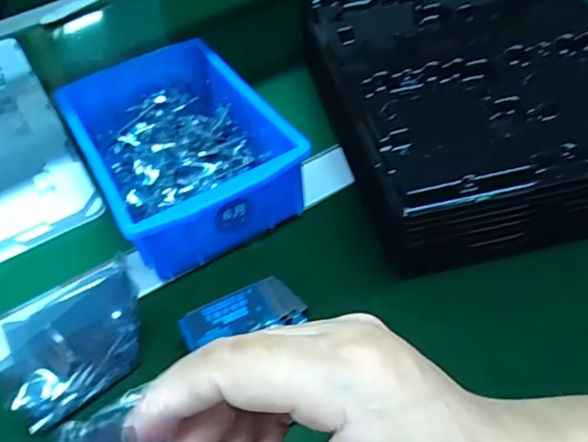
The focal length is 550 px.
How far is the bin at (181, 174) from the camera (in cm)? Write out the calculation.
Edge pixels: (144, 54), (241, 243)
Physical size: about 16.7 cm
Size in the image = sqrt((241 - 144)^2 + (243 - 54)^2) = 212 px
Depth = focal length * physical size / size in the image = 550 * 16.7 / 212 = 43.3 cm
